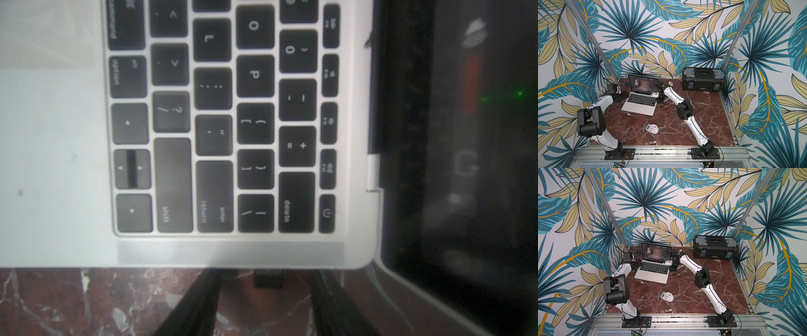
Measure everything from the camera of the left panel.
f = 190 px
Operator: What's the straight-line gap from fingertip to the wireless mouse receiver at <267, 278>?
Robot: 6 mm
